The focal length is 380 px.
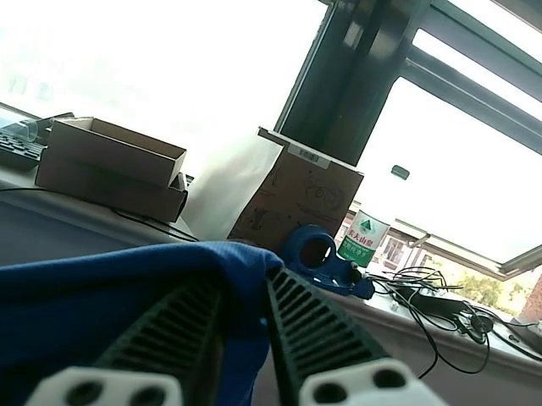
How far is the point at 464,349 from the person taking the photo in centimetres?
69.9

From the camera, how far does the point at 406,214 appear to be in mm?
1047

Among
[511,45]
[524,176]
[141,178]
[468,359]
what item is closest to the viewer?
[141,178]

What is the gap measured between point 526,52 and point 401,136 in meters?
0.318

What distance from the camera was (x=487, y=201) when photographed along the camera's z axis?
3.509 feet

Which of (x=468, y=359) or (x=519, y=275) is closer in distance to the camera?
(x=468, y=359)

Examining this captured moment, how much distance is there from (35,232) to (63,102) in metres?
0.462

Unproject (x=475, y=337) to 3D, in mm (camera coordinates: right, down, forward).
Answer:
(396, 269, 733)

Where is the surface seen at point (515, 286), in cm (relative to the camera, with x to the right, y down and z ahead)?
(73.7, 26.7, 114.3)

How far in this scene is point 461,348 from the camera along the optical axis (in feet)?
2.289

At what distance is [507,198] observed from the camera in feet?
3.516

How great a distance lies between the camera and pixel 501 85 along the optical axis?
36.59 inches

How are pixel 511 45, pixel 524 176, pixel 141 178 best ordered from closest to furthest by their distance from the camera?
pixel 141 178 < pixel 511 45 < pixel 524 176

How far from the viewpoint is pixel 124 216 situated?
566 millimetres

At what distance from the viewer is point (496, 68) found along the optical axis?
886mm

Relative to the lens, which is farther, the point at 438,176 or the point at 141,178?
the point at 438,176

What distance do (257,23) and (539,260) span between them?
3.298ft

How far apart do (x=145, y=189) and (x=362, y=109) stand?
18.76 inches

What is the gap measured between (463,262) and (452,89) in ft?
1.625

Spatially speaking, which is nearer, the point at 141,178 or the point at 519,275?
the point at 141,178

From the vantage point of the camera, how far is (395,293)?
2.614 ft

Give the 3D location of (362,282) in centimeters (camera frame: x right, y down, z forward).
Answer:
(17.6, 15.6, 70.3)

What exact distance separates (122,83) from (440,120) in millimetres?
778
